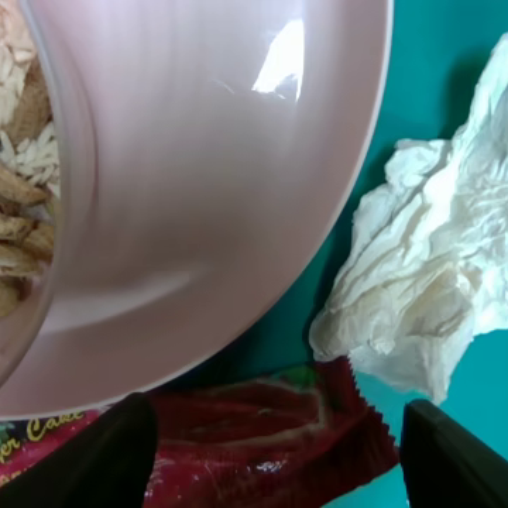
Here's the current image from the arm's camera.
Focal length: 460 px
[request] Which of the red wrapper near (x=250, y=422) or the loose tissue near (x=464, y=254) could be slid left, as the camera sees it, without getting any closer to the other?
[reply] the red wrapper
[request] Would the left arm have the shorter reach to the loose tissue near (x=464, y=254), if arms stood at the photo's left and right edges?
[reply] no
